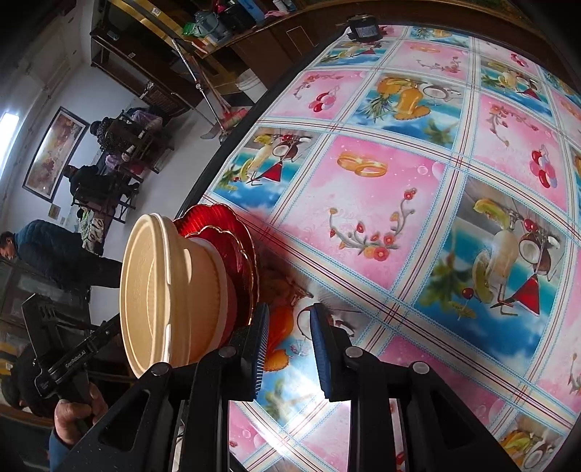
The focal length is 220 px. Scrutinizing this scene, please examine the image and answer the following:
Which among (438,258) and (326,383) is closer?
(326,383)

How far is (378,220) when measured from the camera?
178mm

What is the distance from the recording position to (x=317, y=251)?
0.198 m

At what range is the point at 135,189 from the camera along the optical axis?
282.4 centimetres

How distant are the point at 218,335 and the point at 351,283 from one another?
4.42 inches

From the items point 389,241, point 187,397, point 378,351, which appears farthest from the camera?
point 389,241

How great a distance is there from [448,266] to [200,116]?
3.341 m

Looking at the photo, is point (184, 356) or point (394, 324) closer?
point (184, 356)

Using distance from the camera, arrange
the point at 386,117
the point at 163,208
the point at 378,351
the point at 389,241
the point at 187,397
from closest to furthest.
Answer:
the point at 187,397 → the point at 378,351 → the point at 389,241 → the point at 386,117 → the point at 163,208

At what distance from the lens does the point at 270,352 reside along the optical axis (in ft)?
0.618

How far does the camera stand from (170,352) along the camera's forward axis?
0.115m

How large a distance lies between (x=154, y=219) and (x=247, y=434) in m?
0.219

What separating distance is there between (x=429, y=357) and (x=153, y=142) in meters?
3.430

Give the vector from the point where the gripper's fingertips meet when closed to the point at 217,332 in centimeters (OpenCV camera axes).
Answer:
(-5.3, 2.5, 2.4)

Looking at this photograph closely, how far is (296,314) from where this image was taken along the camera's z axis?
0.622 feet

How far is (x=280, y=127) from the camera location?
11.21 inches

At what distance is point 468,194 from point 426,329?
4.65 inches

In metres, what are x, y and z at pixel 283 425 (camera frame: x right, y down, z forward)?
(-0.003, 0.159, 0.157)

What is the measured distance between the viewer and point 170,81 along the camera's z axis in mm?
2418

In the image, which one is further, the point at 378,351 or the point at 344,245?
the point at 344,245

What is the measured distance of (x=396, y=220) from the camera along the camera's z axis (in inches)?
6.69

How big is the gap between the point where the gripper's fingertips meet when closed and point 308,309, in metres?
0.060

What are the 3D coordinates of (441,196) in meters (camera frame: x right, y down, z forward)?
(0.132, -0.046, 0.153)

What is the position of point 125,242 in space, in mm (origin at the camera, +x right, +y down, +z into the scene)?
(-2212, -113, 2481)

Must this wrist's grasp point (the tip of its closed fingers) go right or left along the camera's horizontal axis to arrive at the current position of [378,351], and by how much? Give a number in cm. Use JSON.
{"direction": "right", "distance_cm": 6.8}

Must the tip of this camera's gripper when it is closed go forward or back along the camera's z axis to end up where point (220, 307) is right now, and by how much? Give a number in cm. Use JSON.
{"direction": "forward", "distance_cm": 3.1}

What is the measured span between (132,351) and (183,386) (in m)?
0.169
